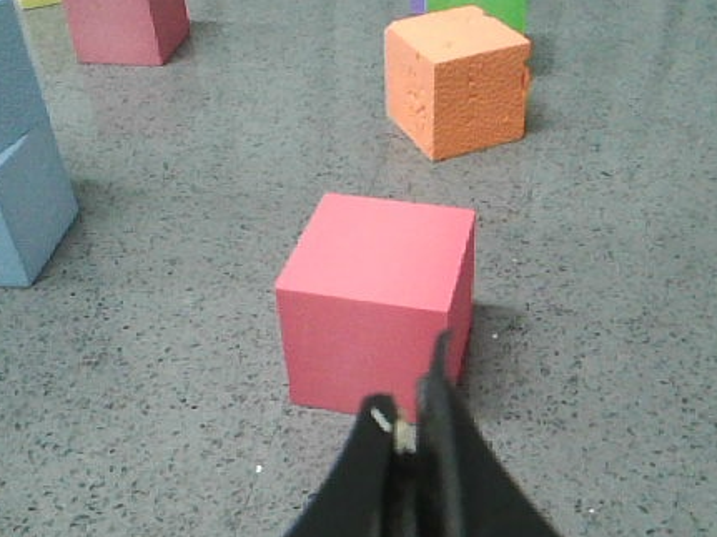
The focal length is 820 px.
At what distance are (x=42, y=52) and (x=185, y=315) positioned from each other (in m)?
0.324

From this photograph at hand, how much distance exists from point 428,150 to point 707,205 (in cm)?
15.0

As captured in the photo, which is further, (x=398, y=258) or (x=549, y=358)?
(x=549, y=358)

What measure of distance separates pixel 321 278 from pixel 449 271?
0.045 meters

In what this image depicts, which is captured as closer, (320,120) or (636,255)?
(636,255)

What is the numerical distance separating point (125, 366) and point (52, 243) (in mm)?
95

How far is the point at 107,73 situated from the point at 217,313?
270 mm

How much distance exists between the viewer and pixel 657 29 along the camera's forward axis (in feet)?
1.912

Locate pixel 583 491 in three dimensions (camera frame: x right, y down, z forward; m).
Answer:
(0.077, 0.077, 0.284)

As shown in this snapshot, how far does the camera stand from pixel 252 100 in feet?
1.718

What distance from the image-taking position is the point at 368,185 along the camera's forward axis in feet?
1.443

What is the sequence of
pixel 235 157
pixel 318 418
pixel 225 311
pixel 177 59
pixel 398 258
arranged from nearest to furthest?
pixel 398 258
pixel 318 418
pixel 225 311
pixel 235 157
pixel 177 59

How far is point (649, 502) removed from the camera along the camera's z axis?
0.278m

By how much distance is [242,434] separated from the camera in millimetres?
312

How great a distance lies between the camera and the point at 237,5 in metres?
0.651

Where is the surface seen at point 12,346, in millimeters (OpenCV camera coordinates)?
(-146, 33, 358)

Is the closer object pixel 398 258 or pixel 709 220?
pixel 398 258

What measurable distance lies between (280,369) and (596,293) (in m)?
0.143

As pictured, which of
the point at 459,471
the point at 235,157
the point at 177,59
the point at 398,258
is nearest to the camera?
the point at 459,471

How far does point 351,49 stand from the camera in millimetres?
579

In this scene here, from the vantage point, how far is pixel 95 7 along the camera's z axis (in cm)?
54.6

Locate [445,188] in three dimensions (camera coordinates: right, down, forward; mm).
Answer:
(46, -43, 433)

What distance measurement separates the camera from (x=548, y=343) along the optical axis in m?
0.339
